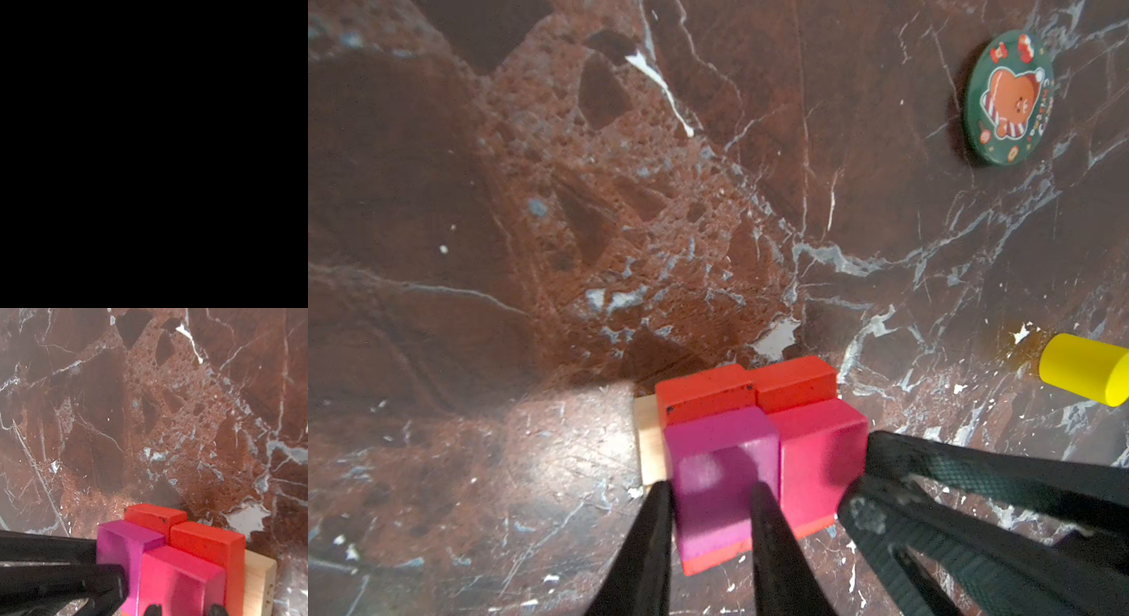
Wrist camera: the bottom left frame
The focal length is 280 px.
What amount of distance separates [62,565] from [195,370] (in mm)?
106

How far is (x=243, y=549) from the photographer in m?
0.11

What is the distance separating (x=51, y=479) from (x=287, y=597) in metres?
0.20

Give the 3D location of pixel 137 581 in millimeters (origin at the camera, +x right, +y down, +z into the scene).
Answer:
(-6, 45, 114)

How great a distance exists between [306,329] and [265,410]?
1.34 inches

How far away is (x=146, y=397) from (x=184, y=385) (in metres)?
0.03

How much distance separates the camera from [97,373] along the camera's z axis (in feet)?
0.67

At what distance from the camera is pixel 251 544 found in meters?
0.13

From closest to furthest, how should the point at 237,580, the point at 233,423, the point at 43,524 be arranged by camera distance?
the point at 237,580 < the point at 233,423 < the point at 43,524

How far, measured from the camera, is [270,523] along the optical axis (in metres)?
0.12

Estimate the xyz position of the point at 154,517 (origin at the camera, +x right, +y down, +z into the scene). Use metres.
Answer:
(0.001, 0.024, 0.129)

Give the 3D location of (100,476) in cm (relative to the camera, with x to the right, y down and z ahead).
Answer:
(-3.7, 1.0, 20.4)

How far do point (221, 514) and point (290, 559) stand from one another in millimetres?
36

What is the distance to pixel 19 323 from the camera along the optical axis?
0.29 m

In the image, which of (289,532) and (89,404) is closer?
(289,532)

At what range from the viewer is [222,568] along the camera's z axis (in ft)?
0.33

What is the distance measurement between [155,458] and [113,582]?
0.07m

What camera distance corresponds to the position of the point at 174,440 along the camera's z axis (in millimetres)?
157

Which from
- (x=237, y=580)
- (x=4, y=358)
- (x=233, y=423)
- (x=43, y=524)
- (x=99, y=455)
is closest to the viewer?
(x=237, y=580)

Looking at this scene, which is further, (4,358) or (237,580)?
(4,358)

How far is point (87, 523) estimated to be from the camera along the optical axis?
21.5 cm

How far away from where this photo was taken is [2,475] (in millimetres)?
320

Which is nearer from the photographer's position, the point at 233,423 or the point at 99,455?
the point at 233,423
